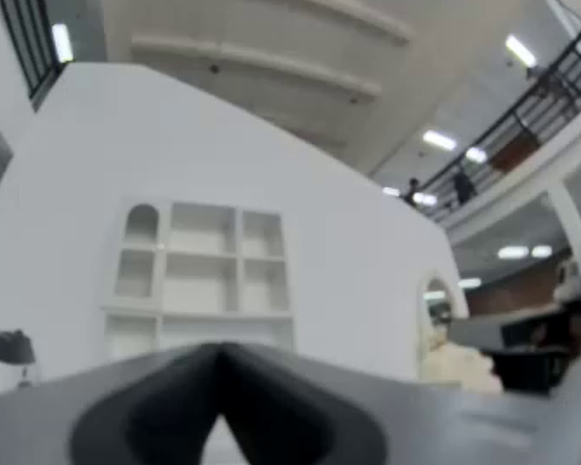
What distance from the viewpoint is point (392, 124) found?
21.192 ft

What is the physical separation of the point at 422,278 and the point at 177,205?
2090mm

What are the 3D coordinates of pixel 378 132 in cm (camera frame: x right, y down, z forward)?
(245.6, -261.4, 687.4)

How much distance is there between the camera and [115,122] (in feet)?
5.427

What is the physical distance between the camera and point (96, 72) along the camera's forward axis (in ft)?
5.919

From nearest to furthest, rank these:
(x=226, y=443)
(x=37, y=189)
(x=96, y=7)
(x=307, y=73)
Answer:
(x=226, y=443) → (x=37, y=189) → (x=96, y=7) → (x=307, y=73)

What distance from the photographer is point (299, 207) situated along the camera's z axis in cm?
202.5

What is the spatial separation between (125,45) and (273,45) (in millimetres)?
2981

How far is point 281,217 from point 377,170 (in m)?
6.352

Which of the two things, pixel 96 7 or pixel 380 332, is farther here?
pixel 96 7

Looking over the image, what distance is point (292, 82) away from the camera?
552.7 centimetres

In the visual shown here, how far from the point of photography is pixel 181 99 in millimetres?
2054

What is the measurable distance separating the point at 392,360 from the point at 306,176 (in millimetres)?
1558

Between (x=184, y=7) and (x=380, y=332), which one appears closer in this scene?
(x=380, y=332)

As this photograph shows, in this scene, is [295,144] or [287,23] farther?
[287,23]

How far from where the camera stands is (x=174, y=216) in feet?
4.836

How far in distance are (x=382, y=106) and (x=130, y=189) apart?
6.909 meters

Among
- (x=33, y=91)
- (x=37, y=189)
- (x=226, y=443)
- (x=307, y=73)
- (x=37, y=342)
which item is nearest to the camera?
(x=226, y=443)

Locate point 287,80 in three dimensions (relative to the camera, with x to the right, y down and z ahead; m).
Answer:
(0.058, -3.418, 5.444)

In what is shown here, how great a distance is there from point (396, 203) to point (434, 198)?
4421 mm

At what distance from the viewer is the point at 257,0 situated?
12.505 feet

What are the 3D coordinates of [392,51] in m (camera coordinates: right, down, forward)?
(2.570, -4.050, 5.330)

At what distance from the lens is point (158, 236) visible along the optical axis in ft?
3.972
